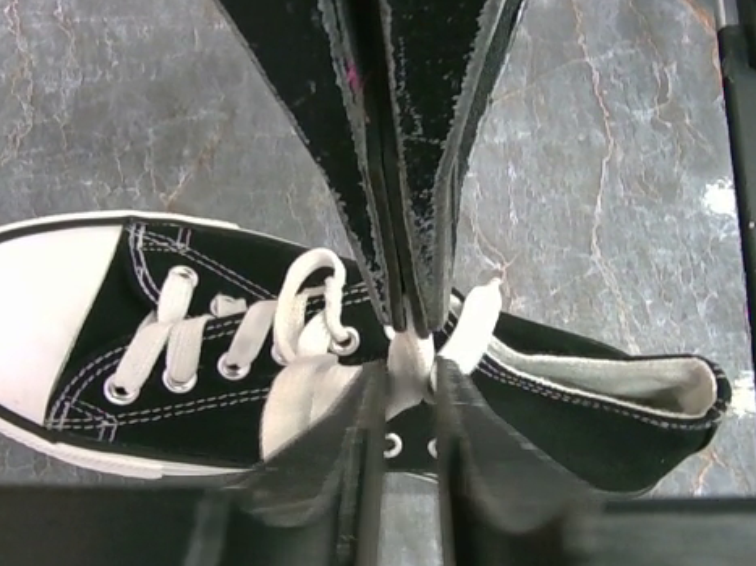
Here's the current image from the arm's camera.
Question: how much do we shift the wrist sideways to center the fingers on the shoe near (122,342)
Report lengths in centimeters. Round it.
Answer: 9 centimeters left, roughly.

Question: How far should the end effector advance along its axis to be level with the shoe near (122,342), in centimeters? Round it.
Answer: Roughly 3 centimeters.

